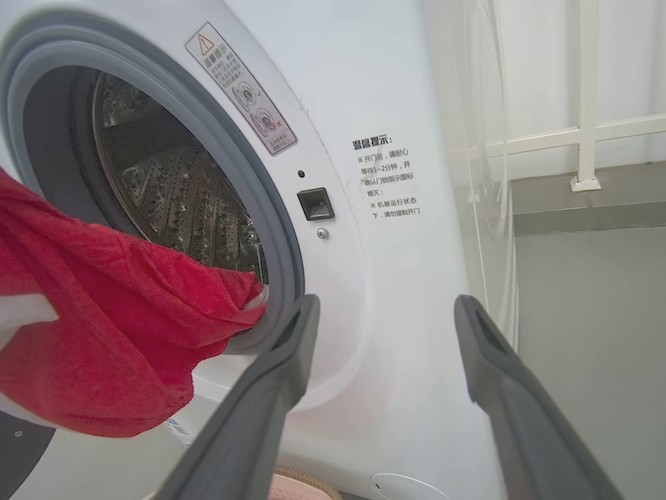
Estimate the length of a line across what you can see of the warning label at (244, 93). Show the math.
Physical span ≈ 8.4 cm
Edge pixels: (196, 32), (287, 147)
Span in the image = √((287 - 196)² + (147 - 32)²) = 147 px
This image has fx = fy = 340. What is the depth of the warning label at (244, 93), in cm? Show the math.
Depth = focal length · physical span / span in the image = 340 · 8.4 / 147 = 19.4 cm
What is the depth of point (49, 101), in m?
0.304
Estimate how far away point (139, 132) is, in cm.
49.0
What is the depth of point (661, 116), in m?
0.792
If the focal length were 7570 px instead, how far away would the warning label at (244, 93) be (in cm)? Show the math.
Depth = focal length · physical span / span in the image = 7570 · 8.4 / 147 = 432.6 cm
